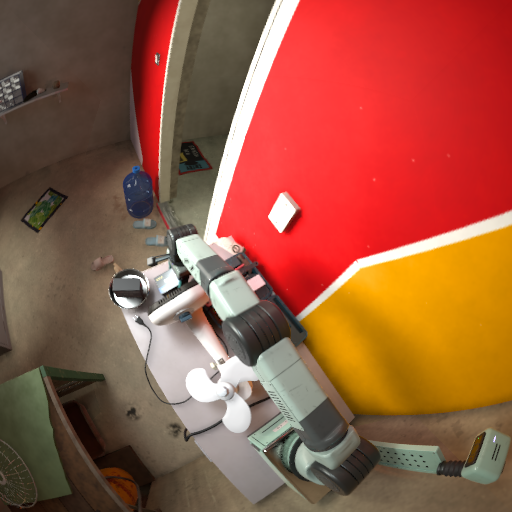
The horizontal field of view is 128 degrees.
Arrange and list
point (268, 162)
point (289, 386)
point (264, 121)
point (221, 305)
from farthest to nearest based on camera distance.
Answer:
point (268, 162), point (264, 121), point (221, 305), point (289, 386)

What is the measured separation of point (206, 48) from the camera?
1.595 metres

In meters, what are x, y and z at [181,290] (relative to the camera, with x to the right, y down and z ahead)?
(-0.193, 0.090, 0.571)

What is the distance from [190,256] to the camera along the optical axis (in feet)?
1.594

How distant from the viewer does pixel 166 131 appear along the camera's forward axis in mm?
1368

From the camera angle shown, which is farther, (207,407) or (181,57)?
(181,57)

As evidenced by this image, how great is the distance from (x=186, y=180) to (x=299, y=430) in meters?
2.312

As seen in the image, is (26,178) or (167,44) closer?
(167,44)

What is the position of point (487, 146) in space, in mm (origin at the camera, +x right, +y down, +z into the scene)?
(389, -184, 211)

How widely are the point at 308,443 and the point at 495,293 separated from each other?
1.515ft

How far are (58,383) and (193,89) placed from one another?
9.058ft

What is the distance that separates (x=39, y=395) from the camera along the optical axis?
1.524 feet

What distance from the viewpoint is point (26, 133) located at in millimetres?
1292

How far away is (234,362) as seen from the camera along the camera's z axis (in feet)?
1.869

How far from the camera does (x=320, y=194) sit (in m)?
0.571

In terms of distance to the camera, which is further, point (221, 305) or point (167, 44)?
point (167, 44)

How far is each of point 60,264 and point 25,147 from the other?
1555mm

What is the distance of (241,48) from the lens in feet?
5.796

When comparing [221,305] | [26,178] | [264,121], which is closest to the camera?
[221,305]

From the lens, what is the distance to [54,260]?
1.410 metres

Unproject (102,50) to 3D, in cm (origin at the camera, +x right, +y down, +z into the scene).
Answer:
(-147.7, -197.7, 120.6)

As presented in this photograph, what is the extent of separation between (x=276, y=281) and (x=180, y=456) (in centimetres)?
138.3

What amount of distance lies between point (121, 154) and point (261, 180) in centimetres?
235.1
